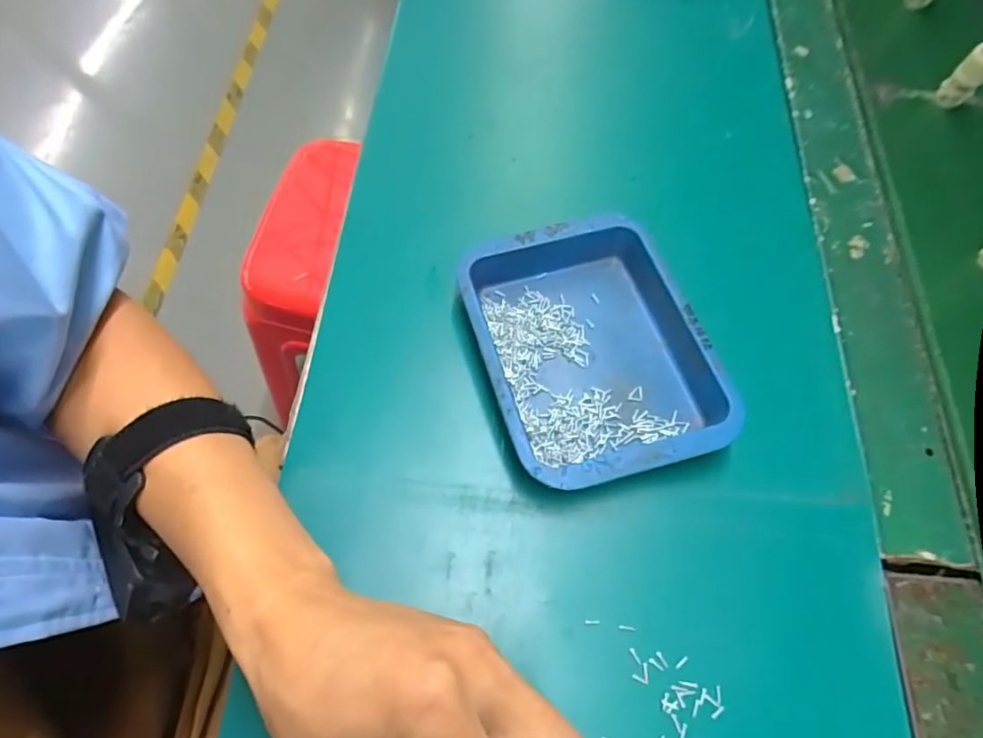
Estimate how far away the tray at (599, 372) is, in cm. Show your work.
Endpoints: (557, 226), (640, 472)
Real size ≈ 14.5 cm
Size in pixels = sqrt((640 - 557)^2 + (472 - 226)^2) = 260 px
Focal length ≈ 580 px
Depth = focal length * real size / size in pixels = 580 * 14.5 / 260 = 32.3 cm
